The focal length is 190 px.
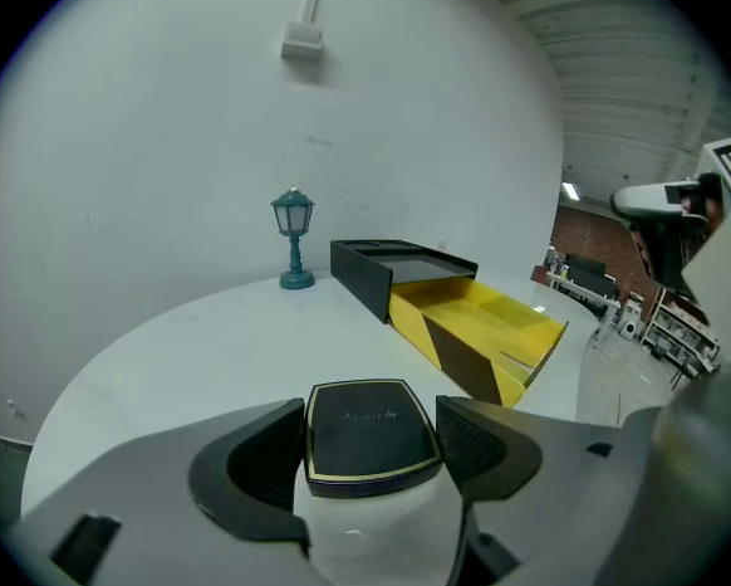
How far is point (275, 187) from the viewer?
0.380 metres

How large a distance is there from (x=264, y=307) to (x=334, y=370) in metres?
0.188

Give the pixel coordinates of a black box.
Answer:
(374, 269)

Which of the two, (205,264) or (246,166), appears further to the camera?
(205,264)

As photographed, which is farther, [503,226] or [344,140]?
[503,226]

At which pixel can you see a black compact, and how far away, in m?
(367, 444), 0.072 m

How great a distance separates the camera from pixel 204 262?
362mm

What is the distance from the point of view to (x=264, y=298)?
327mm

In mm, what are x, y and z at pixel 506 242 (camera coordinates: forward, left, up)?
(883, -775, 292)

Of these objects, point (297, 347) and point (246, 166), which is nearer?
point (297, 347)

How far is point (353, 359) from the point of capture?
7.92 inches

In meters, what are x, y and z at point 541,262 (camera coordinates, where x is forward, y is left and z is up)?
(1.298, -1.557, 0.299)

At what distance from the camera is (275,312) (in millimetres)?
284

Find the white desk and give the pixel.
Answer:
(181,357)

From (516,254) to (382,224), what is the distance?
1015 mm

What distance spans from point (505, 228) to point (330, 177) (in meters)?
0.913

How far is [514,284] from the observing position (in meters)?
0.513

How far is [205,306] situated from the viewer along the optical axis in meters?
0.286

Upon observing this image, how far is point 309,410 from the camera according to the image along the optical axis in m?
0.089

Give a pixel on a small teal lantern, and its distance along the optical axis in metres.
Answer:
(294, 239), 0.357 metres

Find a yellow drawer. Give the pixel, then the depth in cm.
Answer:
(487, 328), 25.7 cm

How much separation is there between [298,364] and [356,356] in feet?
0.210
